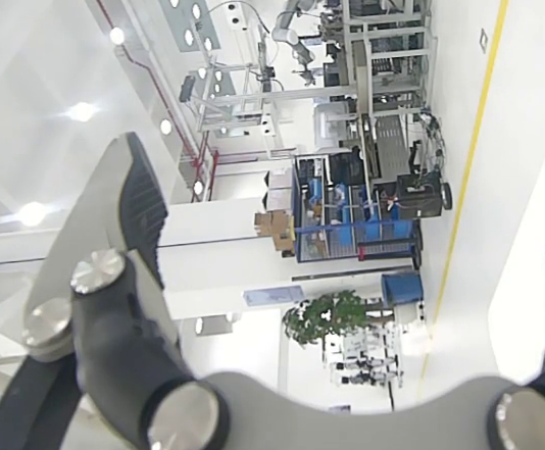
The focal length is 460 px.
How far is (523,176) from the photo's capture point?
2.23m

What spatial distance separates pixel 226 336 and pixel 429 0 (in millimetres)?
5781

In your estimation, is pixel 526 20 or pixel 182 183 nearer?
pixel 526 20

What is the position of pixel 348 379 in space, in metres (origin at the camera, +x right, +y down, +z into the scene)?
(1.179, 2.100, 7.207)

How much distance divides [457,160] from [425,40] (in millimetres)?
1260

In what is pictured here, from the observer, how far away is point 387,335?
663.9 centimetres

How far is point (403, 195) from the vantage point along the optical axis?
428.5 cm

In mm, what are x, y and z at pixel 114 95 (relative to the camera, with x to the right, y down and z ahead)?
(-2140, -1847, 6565)

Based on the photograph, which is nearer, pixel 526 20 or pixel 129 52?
pixel 526 20

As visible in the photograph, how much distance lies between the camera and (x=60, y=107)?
6.15 meters

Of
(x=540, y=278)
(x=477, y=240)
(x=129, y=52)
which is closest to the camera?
(x=540, y=278)

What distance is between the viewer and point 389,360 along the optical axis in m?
6.84

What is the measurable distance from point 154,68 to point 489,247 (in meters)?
5.89

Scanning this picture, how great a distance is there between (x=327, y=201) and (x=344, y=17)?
7.959 feet

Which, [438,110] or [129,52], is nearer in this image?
[438,110]

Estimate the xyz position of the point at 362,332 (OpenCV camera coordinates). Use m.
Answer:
(1.327, 1.417, 6.808)

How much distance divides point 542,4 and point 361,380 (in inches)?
248.23

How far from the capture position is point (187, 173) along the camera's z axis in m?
7.57

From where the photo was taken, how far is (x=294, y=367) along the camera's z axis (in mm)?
7526

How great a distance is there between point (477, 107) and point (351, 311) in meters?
3.93

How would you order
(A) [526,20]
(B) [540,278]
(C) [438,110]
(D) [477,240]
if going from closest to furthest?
(B) [540,278] → (A) [526,20] → (D) [477,240] → (C) [438,110]

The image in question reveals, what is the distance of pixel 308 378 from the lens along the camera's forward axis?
751.4cm

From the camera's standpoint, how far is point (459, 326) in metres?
4.25
